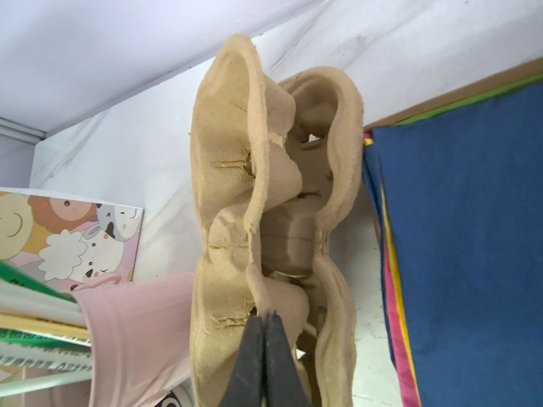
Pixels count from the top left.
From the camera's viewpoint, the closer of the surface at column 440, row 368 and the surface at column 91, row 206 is the surface at column 440, row 368.
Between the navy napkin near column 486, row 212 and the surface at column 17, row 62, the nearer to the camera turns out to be the navy napkin near column 486, row 212.
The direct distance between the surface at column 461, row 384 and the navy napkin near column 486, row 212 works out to 3 in.
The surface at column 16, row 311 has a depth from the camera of 4 in.
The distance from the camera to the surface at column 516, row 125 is 4 in.
